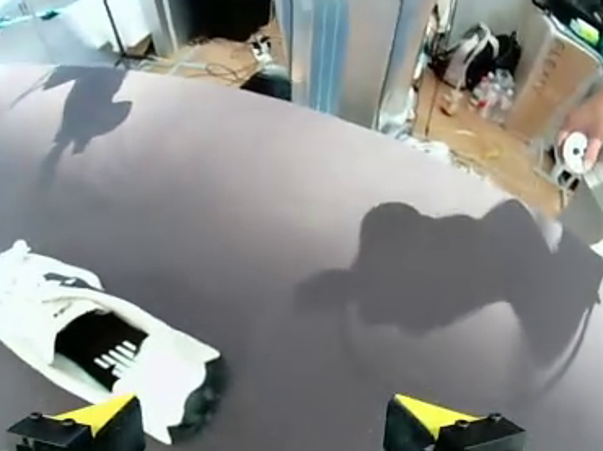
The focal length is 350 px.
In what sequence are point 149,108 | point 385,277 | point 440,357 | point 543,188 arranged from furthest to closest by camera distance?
point 543,188, point 149,108, point 385,277, point 440,357

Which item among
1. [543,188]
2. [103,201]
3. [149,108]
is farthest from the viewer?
[543,188]

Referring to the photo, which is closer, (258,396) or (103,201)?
(258,396)

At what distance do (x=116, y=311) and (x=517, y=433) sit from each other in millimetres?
244

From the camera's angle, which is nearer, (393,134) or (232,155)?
(232,155)

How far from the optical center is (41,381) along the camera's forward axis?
243 mm

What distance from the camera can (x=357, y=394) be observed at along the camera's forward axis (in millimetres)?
267

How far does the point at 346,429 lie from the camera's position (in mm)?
250

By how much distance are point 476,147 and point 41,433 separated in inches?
73.31

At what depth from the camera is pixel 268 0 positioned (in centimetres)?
198.8

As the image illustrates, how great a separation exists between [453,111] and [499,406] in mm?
1770

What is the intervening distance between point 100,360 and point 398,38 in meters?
0.748

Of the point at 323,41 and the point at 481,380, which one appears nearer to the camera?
the point at 481,380

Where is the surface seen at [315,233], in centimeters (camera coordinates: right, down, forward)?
(1.4, 0.8, 35.1)

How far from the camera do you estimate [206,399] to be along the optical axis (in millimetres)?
255

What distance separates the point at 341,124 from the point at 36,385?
0.474m

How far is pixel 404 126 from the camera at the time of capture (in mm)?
1125

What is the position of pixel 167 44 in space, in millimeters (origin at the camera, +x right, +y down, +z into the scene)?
(-778, -1137, 1792)

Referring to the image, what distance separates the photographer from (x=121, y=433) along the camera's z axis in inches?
2.88

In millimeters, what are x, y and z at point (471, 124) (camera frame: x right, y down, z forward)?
(938, -575, 1682)

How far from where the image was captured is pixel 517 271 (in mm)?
345

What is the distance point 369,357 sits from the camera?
28.6 centimetres

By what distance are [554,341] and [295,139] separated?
39.6 cm
